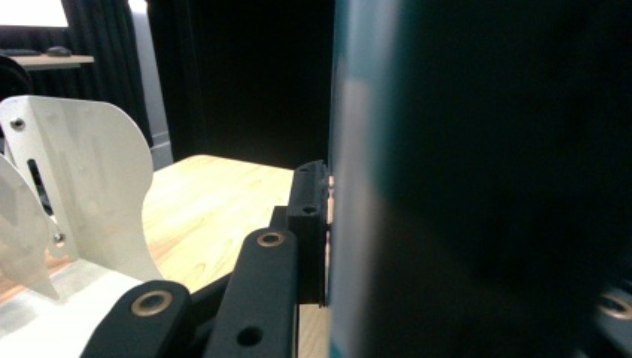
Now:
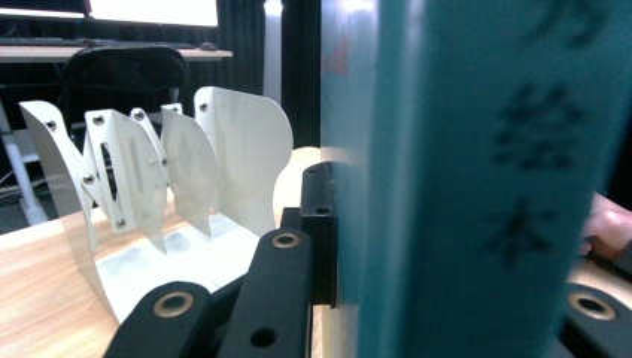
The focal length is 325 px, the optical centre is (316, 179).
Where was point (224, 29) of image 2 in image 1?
[80, 30]
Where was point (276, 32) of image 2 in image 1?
[145, 31]
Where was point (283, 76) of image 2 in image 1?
[162, 80]
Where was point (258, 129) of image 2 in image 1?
[106, 145]
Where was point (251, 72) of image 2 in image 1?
[125, 79]
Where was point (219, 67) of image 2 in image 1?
[82, 76]
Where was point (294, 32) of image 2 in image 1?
[166, 29]
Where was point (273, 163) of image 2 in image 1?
[135, 186]
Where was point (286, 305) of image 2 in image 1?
on the gripper
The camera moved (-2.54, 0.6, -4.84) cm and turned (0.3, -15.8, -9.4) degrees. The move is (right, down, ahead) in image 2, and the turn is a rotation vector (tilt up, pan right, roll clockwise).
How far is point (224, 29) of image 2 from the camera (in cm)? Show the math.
Match in image 1: (80, 30)
Lens distortion: small
Corrected for the turn = (80, 30) rotated by (-0.3, 15.8, 9.4) degrees = (219, 26)
Parallax in x = 219 - 224 = -5 px, too small to triangulate
Depth by eye ~ 205.1 cm
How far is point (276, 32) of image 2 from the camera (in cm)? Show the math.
Match in image 1: (145, 31)
Lens distortion: small
Corrected for the turn = (145, 31) rotated by (-0.3, 15.8, 9.4) degrees = (270, 29)
Parallax in x = 270 - 276 = -6 px, too small to triangulate
Depth by eye ~ 232.2 cm
